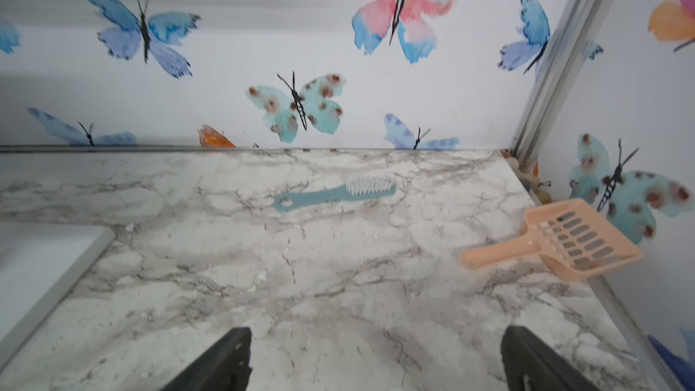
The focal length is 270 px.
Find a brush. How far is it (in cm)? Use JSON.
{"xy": [335, 195], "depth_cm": 36.4}
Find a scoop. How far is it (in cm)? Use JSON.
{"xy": [574, 241], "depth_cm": 31.9}
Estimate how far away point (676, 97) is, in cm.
26.6
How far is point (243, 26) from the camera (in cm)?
36.0
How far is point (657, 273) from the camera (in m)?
0.284
